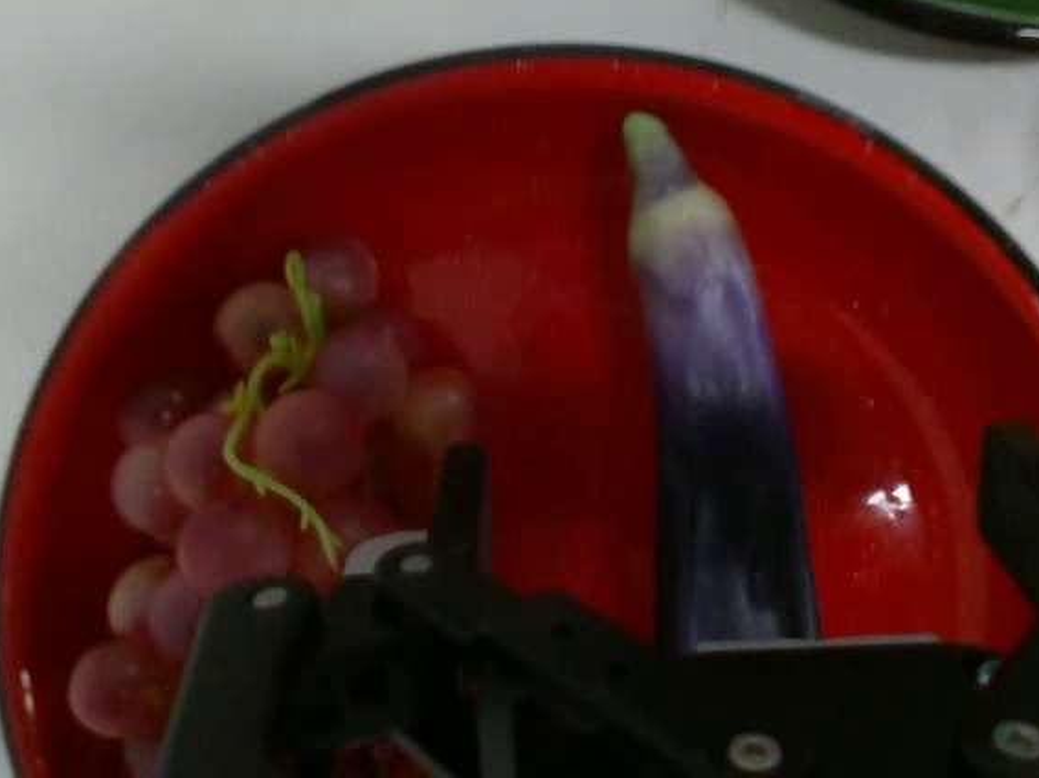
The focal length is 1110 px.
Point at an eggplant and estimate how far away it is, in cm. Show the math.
Pixel: (720, 432)
Opposite edges: (655, 382), (779, 372)
Size in the image = √((779 - 655)² + (382 - 372)²) = 124 px
True size ≈ 2.5 cm
Distance from the camera = focal length · true size / size in the image = 1110 · 2.5 / 124 = 22.4 cm
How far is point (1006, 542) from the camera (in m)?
0.173
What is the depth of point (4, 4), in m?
0.276
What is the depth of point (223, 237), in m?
0.239
